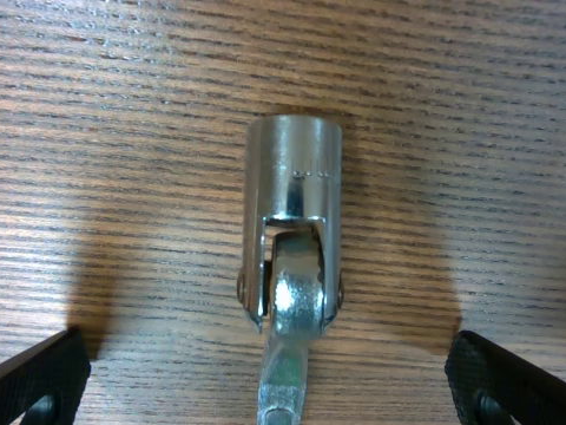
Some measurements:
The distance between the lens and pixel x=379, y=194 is 8.1 cm.
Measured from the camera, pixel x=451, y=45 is 6.8 cm away.
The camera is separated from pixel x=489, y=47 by 6.9 cm.
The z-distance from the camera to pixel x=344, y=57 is 6.9 cm.
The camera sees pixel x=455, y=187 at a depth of 8.2 cm.
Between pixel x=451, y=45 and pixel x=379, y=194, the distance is 3.0 cm.
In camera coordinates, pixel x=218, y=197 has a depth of 8.1 cm.
